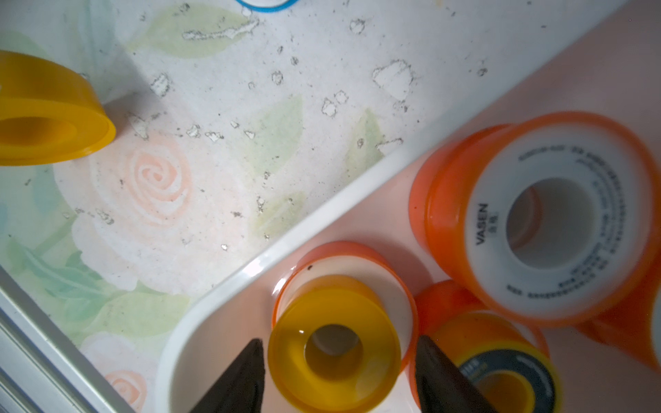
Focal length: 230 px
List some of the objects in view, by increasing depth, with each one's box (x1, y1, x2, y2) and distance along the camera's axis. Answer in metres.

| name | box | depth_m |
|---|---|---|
| orange and white spool | [409, 112, 661, 327] | 0.090 |
| orange and white spool | [416, 280, 562, 413] | 0.097 |
| orange and white spool | [272, 241, 418, 371] | 0.112 |

